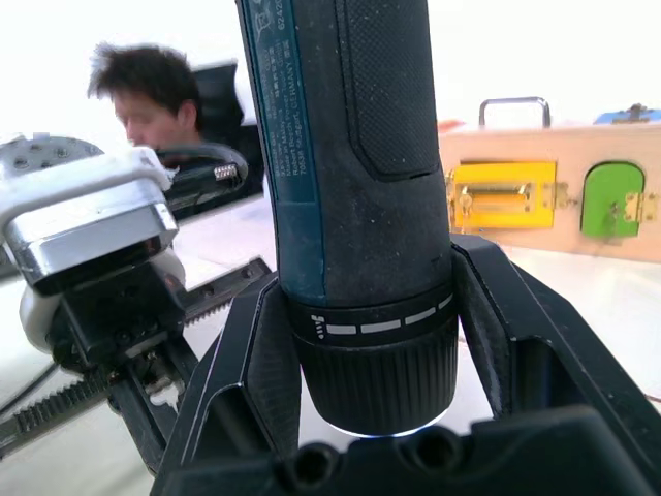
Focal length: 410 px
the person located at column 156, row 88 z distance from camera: 35.1 inches
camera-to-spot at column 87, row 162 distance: 4.3 inches
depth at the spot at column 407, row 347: 3.1 inches
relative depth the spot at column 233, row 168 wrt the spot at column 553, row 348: 3.3 inches
